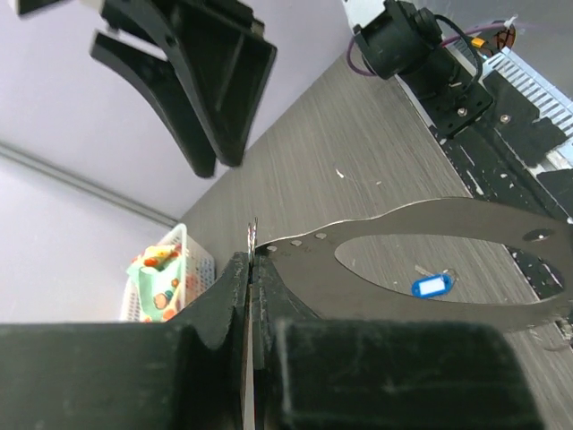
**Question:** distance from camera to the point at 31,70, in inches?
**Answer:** Approx. 29.7 inches

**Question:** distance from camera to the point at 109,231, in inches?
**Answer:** Approx. 38.3 inches

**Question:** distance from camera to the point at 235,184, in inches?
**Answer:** Approx. 36.6 inches

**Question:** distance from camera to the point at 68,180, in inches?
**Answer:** Approx. 37.3 inches

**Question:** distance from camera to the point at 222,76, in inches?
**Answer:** Approx. 9.2 inches

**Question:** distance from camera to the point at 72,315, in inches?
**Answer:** Approx. 31.5 inches

